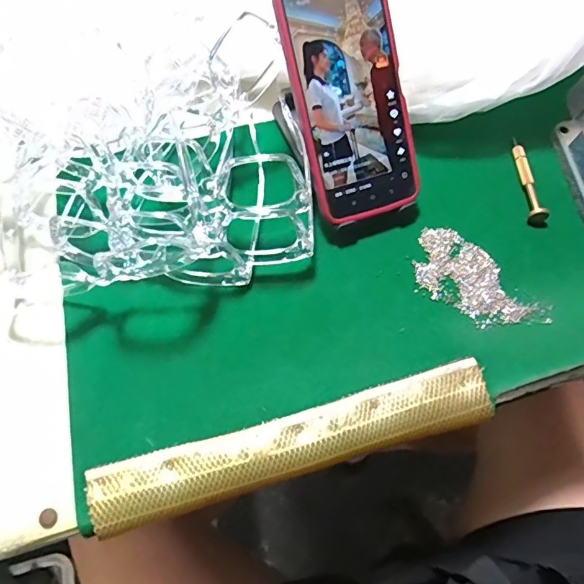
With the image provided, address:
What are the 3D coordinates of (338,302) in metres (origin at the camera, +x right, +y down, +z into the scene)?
(0.034, 0.007, 0.345)

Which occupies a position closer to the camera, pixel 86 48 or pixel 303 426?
pixel 303 426

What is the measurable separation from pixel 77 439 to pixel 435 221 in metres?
0.303

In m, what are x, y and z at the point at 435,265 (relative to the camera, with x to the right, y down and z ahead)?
(0.110, -0.021, 0.362)

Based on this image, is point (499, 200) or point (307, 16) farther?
point (499, 200)

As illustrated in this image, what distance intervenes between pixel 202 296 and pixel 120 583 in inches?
11.41

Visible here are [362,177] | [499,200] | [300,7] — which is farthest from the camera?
[499,200]

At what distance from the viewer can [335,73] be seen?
326 millimetres

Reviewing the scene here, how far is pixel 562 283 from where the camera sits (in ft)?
1.186

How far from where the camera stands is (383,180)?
355 mm

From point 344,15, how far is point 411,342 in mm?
232

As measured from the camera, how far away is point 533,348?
334 millimetres

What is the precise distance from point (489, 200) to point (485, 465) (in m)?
0.309

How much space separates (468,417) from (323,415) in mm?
97

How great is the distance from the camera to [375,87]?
1.105 ft

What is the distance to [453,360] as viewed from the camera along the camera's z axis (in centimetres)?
33.2

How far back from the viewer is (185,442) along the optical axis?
305mm

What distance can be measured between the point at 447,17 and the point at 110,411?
0.567 meters

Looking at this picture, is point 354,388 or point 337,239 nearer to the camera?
point 354,388

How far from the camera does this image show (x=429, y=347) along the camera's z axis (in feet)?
1.102

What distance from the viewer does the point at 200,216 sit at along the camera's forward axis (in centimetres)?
33.4

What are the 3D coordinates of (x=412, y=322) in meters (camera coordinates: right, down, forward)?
(0.086, 0.021, 0.343)

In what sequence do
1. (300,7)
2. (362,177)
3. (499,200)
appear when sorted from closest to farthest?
(300,7) → (362,177) → (499,200)
